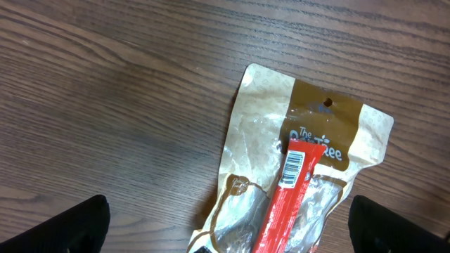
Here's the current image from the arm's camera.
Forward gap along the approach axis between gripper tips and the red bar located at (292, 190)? Roughly 83 mm ahead of the tips.
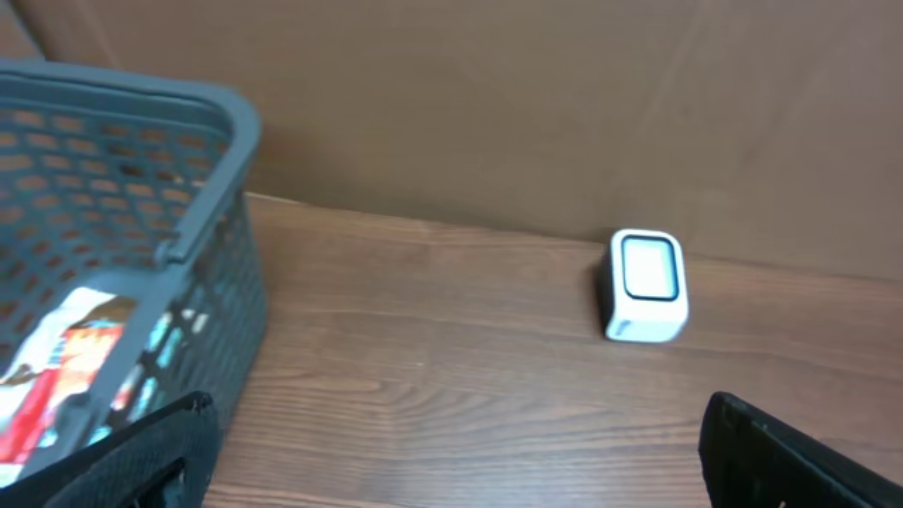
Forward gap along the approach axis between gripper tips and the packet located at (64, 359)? Roughly 197 mm ahead of the tips.
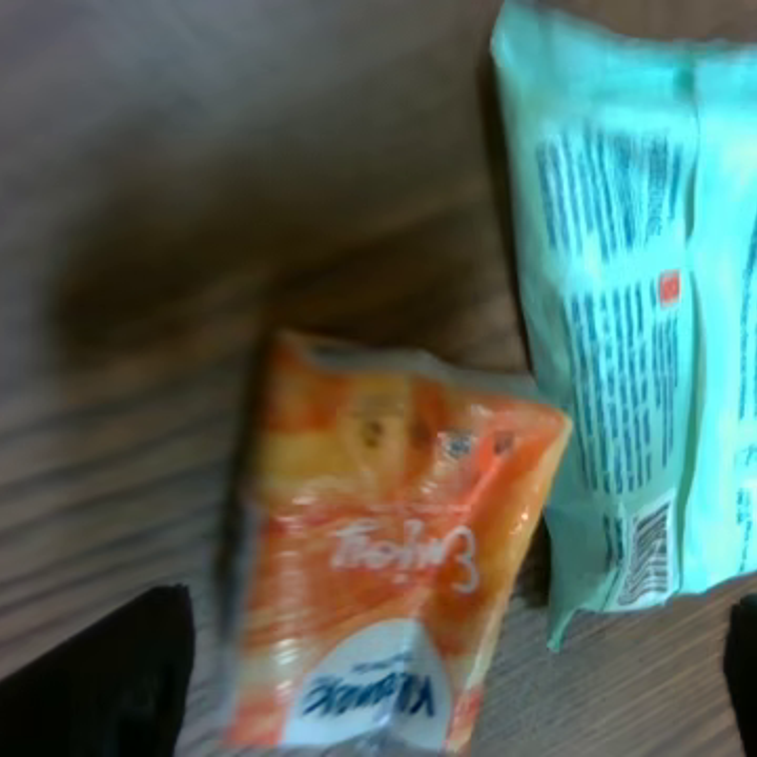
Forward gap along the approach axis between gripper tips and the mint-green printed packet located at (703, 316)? Roughly 52 mm ahead of the tips.
